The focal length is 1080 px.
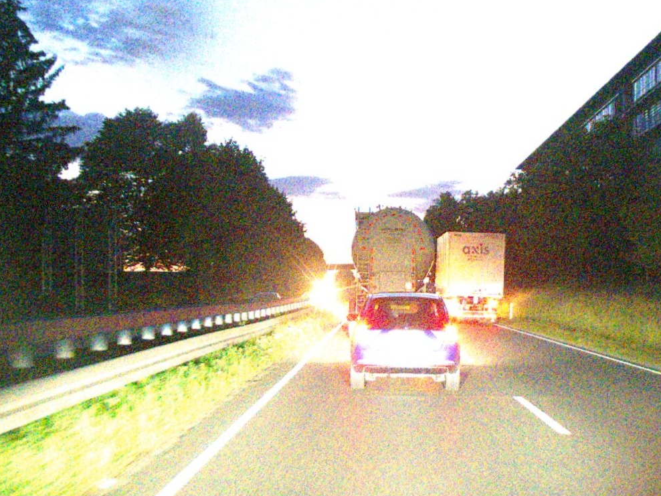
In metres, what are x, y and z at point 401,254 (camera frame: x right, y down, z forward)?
(2.03, 0.19, 30.98)

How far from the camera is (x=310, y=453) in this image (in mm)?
9907

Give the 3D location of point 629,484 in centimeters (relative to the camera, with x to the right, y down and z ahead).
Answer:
(237, 179, 839)

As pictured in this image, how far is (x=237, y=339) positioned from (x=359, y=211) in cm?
1128

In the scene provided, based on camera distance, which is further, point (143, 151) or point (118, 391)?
point (143, 151)

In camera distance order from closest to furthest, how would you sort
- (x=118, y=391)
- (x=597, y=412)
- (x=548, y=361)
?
(x=118, y=391) → (x=597, y=412) → (x=548, y=361)

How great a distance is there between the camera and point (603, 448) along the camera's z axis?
10.3m

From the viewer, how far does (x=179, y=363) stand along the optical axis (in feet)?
48.1

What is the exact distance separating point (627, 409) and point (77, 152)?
63.9 m

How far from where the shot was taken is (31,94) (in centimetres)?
7311

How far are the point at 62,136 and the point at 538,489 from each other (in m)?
66.6

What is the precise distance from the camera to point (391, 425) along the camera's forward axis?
12151 mm

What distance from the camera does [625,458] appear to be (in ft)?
32.0

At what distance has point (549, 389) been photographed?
16.5 metres

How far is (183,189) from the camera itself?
7820 centimetres

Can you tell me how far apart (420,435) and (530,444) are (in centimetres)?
120

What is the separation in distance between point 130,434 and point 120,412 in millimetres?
823

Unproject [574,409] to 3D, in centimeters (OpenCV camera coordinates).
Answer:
(318, 200, 1385)

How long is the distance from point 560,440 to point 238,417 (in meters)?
3.91

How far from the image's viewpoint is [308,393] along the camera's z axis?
15609mm

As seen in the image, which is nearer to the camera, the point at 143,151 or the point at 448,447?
the point at 448,447

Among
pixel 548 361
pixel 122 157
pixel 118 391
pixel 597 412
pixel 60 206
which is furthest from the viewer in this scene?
pixel 122 157
